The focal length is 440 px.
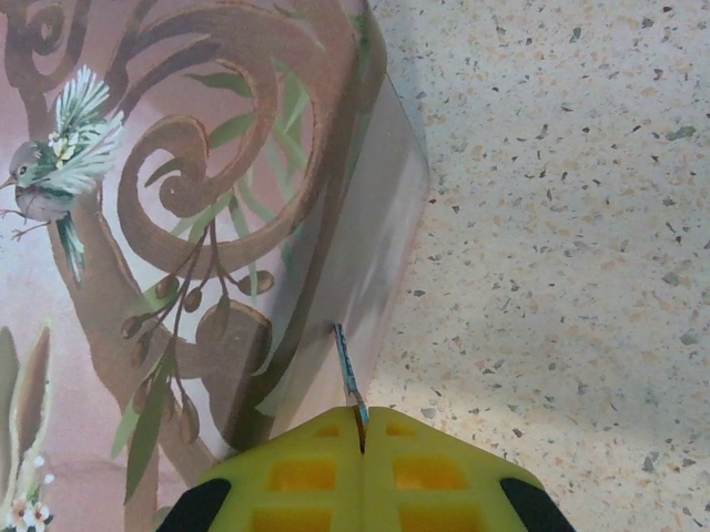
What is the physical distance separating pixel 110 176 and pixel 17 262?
0.030 meters

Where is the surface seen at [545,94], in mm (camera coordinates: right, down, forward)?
(63, -59, 144)

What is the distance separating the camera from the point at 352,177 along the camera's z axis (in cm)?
9.5

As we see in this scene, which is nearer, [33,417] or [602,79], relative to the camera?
[33,417]

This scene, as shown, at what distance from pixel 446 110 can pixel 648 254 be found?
3.15 inches

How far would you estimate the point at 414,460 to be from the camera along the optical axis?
0.071 m

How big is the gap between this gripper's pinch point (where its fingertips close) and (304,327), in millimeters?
26

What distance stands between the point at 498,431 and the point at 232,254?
0.328ft

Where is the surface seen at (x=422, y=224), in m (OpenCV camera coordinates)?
(0.023, -0.016, 0.151)

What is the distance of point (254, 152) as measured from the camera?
8.5 cm

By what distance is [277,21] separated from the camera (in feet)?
0.288

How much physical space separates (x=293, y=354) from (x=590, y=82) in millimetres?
128

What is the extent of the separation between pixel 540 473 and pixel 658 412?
0.122 feet

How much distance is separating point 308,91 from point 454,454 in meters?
0.071

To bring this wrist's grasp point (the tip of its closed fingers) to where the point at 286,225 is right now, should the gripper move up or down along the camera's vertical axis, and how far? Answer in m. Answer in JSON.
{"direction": "up", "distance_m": 0.043}

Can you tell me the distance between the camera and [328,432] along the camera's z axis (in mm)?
80

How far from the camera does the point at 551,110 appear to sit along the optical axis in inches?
5.60

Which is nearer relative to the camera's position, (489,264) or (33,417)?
(33,417)

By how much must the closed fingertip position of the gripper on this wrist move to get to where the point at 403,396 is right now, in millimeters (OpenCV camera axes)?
(14, 7, 52)

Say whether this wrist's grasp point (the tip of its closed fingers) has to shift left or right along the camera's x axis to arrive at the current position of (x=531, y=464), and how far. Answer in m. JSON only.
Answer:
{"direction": "right", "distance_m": 0.051}

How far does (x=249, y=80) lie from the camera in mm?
88

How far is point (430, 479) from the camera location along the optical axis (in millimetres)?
72

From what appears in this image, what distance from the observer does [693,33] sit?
132 mm

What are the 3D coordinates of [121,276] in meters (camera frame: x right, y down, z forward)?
(-0.048, 0.001, 0.089)

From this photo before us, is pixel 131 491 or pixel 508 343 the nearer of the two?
pixel 131 491
